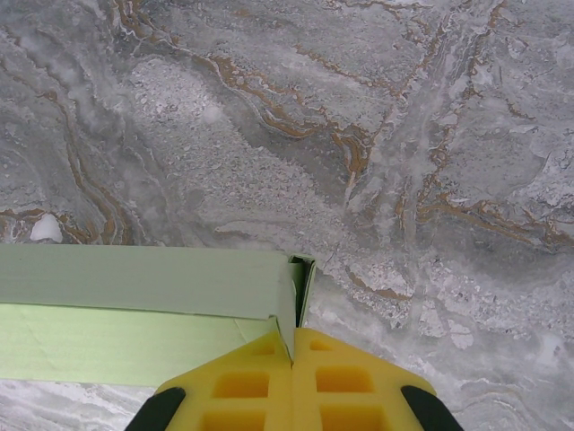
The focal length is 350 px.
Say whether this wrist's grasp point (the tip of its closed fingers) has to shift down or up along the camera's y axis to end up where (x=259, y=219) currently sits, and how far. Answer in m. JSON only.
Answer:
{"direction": "up", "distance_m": 0.033}

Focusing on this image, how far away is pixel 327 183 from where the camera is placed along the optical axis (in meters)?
0.21

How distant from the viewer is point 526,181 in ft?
0.67

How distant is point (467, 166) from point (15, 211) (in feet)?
0.93

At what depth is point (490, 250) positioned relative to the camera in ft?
0.65

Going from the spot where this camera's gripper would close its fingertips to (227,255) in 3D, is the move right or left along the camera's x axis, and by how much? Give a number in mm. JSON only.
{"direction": "left", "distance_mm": 20}

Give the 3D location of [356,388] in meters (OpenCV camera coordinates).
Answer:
(0.014, 0.035, 0.072)

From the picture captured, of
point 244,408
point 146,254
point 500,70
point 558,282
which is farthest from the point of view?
point 500,70

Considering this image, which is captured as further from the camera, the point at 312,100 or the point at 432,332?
the point at 312,100

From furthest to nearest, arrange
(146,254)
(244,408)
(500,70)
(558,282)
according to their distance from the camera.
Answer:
1. (500,70)
2. (558,282)
3. (146,254)
4. (244,408)

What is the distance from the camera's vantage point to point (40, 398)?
20.4 cm

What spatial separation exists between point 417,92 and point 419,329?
0.14 meters

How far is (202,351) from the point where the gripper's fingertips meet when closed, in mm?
35

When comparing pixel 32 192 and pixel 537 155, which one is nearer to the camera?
pixel 537 155

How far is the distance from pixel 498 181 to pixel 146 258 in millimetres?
195

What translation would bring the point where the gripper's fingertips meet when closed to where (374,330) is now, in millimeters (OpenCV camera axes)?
(47, 29, 103)

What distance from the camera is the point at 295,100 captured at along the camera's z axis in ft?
0.73

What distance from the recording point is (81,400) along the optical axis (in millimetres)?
202

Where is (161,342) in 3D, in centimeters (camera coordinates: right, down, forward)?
(-4.0, 4.0, 11.1)

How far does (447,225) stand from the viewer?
20.2 centimetres

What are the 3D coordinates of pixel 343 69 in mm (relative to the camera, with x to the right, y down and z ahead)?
(35, -93, 222)

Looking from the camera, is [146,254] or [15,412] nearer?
[146,254]

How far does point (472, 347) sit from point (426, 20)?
0.20 meters

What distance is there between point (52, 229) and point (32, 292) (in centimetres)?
13.9

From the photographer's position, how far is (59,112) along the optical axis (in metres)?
0.23

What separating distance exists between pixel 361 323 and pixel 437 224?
72 millimetres

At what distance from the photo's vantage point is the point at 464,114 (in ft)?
0.69
